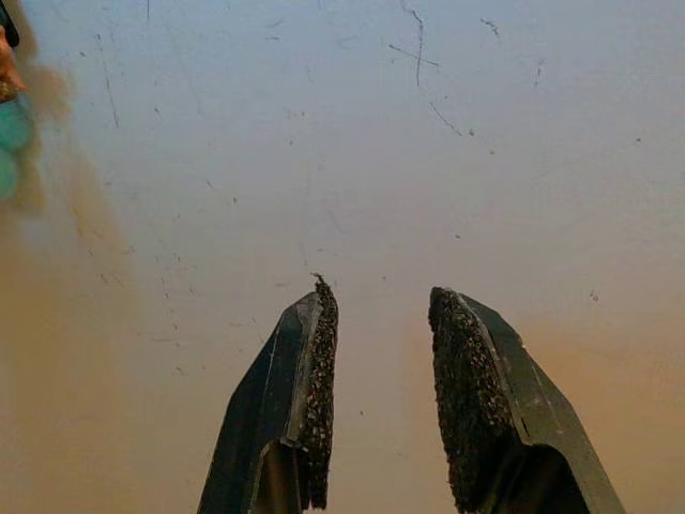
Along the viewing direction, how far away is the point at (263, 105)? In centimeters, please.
20.0 cm
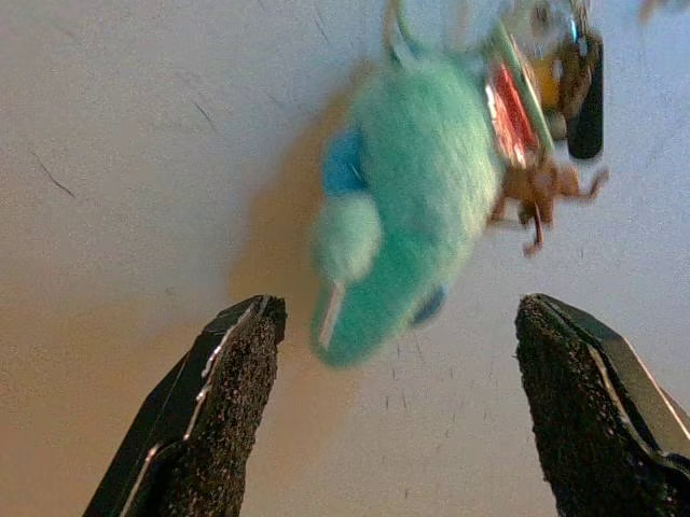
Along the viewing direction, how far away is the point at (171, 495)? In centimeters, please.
6.7 cm
